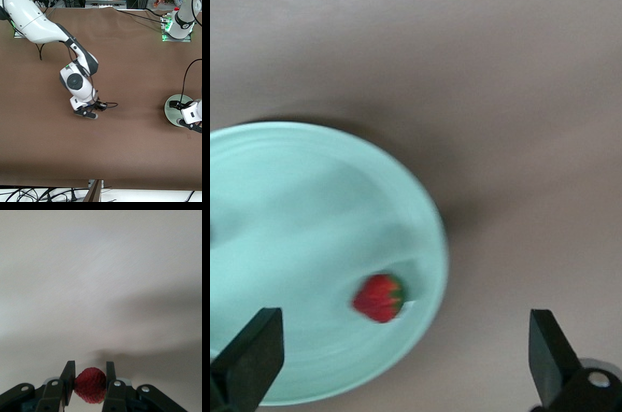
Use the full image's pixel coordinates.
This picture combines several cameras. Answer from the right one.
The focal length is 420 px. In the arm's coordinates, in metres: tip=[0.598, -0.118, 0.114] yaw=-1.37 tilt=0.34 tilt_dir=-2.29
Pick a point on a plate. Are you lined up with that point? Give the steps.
Plate: at (291, 211)
Where the gripper would land: (381, 198)
Gap right in the image ≈ -0.057 m
Gap up in the image ≈ -0.004 m
Image right, in the arm's axes = (cos(yaw), sin(yaw)) = (cos(-1.37), sin(-1.37)) = (0.199, -0.980)
Image up, in the arm's axes = (-sin(yaw), cos(yaw)) = (0.980, 0.199)
Move = gap right × image right + gap up × image up = -0.057 × (0.199, -0.980) + (-0.004) × (0.980, 0.199) = (-0.015, 0.055) m
Goal = tip + move = (0.598, -0.118) + (-0.015, 0.055) = (0.583, -0.063) m
Length of the move = √((-0.015)² + 0.055²) = 0.057 m
Lined up (within 0.02 m)? 0.057 ≥ 0.02, so no
